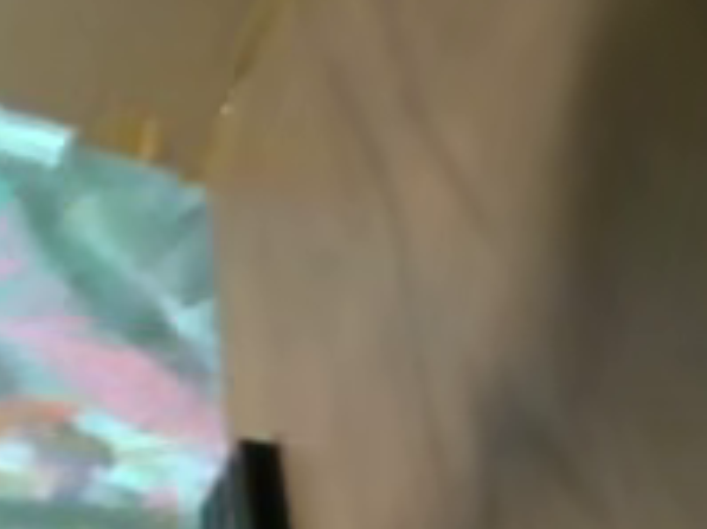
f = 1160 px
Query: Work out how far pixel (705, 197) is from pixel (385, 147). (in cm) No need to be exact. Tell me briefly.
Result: About 26 cm apart.
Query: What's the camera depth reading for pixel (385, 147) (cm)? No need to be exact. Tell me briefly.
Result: Estimated at 57 cm.
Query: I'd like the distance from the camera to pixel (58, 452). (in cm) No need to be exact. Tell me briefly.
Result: Estimated at 111 cm.
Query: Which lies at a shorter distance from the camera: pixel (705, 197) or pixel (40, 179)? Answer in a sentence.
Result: Pixel (705, 197) sits closer.
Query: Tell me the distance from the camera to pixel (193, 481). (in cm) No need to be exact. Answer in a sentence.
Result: I'd estimate 116 cm.
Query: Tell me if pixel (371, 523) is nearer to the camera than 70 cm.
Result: yes
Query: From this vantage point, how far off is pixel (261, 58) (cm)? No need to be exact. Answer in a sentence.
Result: It's 83 cm away.
